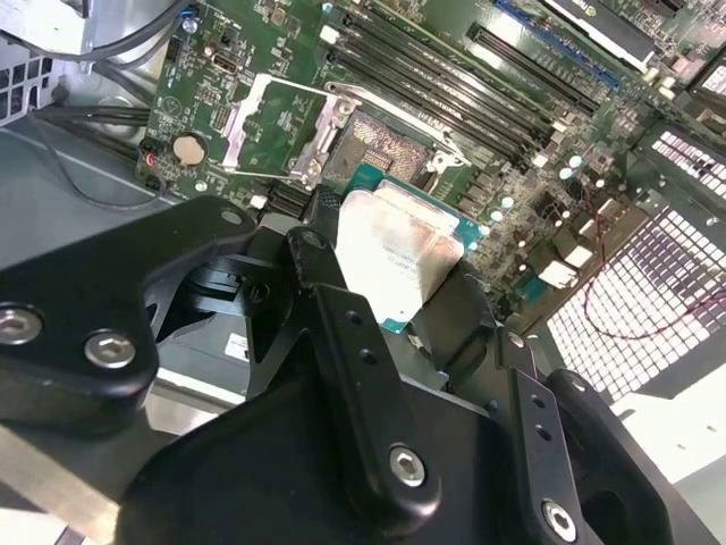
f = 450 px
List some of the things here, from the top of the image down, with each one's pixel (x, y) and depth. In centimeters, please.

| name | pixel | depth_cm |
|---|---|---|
| black RAM slot | [478, 33] | 25.0 |
| black cable | [144, 34] | 21.7 |
| black RAM slot | [377, 51] | 26.0 |
| black RAM slot | [435, 60] | 26.2 |
| black RAM slot | [355, 61] | 26.4 |
| black cable | [132, 65] | 28.3 |
| black cable | [108, 70] | 28.5 |
| black RAM slot | [491, 102] | 27.6 |
| green computer motherboard | [524, 118] | 28.0 |
| red wire | [719, 295] | 22.4 |

